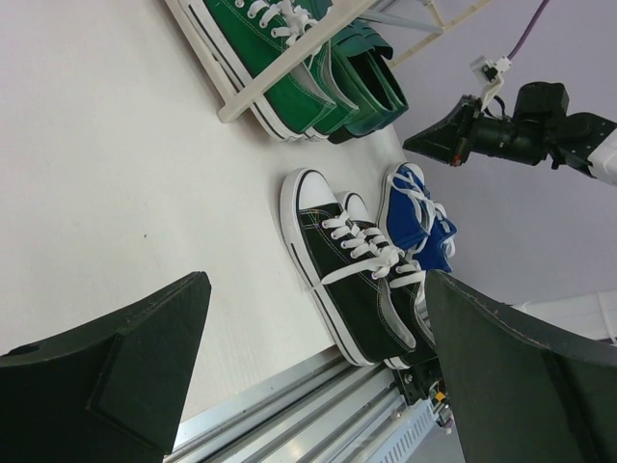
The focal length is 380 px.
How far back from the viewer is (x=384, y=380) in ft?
1.65

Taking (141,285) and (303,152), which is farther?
(303,152)

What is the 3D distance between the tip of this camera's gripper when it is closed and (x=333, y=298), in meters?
0.29

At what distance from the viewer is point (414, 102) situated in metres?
0.89

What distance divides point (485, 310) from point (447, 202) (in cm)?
81.8

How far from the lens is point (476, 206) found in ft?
2.73

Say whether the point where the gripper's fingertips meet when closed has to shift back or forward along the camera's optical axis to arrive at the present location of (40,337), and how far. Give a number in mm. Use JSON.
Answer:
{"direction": "forward", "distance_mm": 91}

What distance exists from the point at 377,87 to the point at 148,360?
58.3 cm

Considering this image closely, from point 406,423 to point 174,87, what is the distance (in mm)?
503

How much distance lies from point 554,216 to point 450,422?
0.45m

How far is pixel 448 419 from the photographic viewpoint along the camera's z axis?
587 millimetres

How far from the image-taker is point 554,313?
485 mm

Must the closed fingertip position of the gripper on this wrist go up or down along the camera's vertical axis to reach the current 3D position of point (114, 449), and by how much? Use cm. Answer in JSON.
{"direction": "down", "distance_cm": 2.9}

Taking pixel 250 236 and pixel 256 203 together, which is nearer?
pixel 250 236

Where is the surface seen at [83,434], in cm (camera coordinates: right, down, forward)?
(-4.5, 3.9, 7.2)

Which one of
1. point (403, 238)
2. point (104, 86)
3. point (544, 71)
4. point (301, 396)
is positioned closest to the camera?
point (104, 86)

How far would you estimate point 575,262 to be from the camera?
73.2 centimetres

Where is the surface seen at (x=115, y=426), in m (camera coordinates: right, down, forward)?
(-0.044, 0.043, 0.082)

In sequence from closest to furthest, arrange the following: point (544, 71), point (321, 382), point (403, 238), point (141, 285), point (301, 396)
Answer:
point (141, 285) → point (301, 396) → point (321, 382) → point (403, 238) → point (544, 71)

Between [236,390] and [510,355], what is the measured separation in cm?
29.6

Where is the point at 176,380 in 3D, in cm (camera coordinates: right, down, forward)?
(-4.2, 4.6, 11.6)

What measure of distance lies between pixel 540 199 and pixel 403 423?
1.756 ft

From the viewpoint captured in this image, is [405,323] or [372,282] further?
[405,323]

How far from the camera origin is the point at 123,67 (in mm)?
357

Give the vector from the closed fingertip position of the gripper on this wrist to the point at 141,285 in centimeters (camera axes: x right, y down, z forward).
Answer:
(-13.9, 2.4, 15.0)

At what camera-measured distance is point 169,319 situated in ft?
0.36

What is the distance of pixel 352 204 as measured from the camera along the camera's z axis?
0.53 metres
